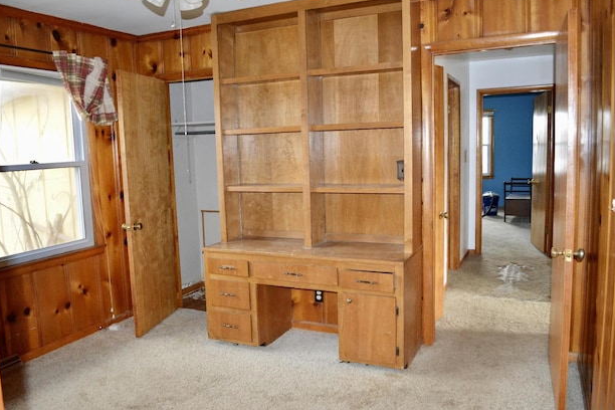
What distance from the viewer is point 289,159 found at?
11.8 ft

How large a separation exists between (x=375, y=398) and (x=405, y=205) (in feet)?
3.68

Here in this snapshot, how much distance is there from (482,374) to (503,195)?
7.51 meters

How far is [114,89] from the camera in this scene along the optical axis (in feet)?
12.5

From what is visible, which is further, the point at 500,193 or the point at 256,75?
the point at 500,193

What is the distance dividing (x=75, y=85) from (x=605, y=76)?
3219 millimetres

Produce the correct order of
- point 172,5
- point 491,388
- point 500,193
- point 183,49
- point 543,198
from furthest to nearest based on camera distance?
1. point 500,193
2. point 543,198
3. point 183,49
4. point 172,5
5. point 491,388

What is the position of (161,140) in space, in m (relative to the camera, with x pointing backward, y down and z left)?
(-3.95, -0.52, 1.17)

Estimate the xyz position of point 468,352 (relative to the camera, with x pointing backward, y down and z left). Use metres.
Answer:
(-3.18, 0.95, -1.04)

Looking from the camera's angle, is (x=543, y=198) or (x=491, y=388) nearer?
(x=491, y=388)

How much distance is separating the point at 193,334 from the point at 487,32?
2855 millimetres

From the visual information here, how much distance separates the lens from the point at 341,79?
11.0 feet

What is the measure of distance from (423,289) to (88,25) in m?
3.05

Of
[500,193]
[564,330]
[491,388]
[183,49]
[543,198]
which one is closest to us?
[564,330]

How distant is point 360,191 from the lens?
3.08 metres

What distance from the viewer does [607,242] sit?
198cm

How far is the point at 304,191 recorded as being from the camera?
325cm

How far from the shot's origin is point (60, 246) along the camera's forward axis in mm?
3545

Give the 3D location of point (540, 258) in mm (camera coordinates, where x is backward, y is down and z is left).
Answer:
(-5773, 633, -2739)

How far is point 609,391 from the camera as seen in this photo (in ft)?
5.86

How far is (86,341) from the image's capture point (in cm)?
357

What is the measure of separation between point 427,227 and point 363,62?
117 centimetres

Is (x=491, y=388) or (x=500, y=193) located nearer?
(x=491, y=388)
